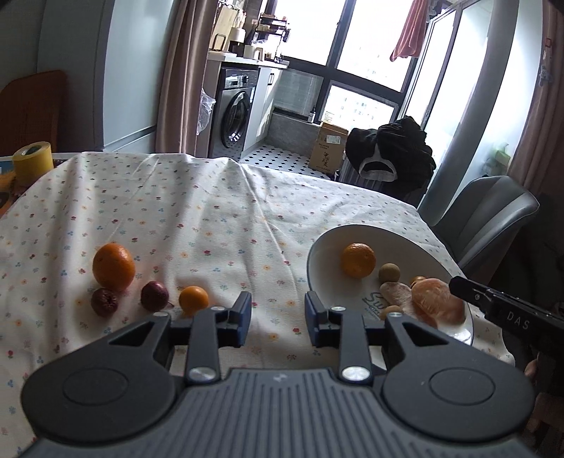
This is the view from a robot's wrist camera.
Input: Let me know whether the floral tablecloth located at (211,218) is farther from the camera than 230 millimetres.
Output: Yes.
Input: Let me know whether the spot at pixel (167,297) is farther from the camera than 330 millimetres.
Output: No.
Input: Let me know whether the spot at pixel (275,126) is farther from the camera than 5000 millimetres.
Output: No.
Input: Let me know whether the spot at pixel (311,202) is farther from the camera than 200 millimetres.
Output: Yes.
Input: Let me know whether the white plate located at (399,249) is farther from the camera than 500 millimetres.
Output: No.
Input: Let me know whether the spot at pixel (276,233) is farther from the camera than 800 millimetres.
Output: No.
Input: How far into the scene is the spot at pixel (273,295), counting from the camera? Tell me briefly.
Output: 251 millimetres, roughly.
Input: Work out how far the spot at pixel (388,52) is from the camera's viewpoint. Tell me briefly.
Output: Looks like 1953 millimetres.
